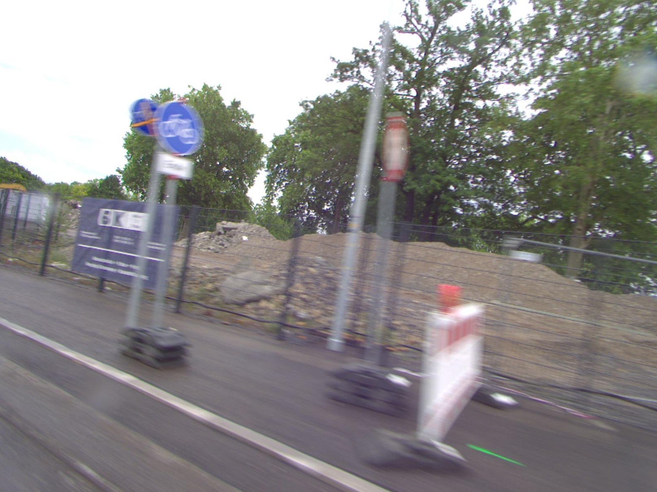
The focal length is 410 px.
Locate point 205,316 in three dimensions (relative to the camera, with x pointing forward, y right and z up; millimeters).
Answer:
(8174, -2473, -1373)

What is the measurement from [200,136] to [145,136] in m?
0.63

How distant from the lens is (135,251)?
8767 mm

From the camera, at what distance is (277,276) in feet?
32.8

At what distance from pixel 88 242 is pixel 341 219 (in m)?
40.0

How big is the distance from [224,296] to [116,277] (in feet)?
7.73

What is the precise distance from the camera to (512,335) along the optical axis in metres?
8.87

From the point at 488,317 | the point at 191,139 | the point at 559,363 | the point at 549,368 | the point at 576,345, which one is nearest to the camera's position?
the point at 191,139

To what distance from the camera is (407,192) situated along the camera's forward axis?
28214 mm

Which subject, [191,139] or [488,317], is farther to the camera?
[488,317]

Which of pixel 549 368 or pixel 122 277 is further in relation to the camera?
pixel 122 277

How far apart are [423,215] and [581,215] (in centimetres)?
1330

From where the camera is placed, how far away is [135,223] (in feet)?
29.0

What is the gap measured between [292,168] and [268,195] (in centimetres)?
488

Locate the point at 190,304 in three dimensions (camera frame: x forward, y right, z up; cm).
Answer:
(794, -270, -110)

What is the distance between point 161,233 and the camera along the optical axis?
8.38m

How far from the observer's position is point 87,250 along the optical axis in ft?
31.4

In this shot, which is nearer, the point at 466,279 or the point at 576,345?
the point at 576,345

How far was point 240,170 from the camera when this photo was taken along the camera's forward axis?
6798 cm

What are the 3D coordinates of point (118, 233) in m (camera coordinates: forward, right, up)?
(9.09, -4.67, 0.27)

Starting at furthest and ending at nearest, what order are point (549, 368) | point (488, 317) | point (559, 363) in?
1. point (488, 317)
2. point (559, 363)
3. point (549, 368)

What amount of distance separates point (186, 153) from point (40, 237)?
20585 millimetres

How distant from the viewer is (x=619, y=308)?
19163 mm
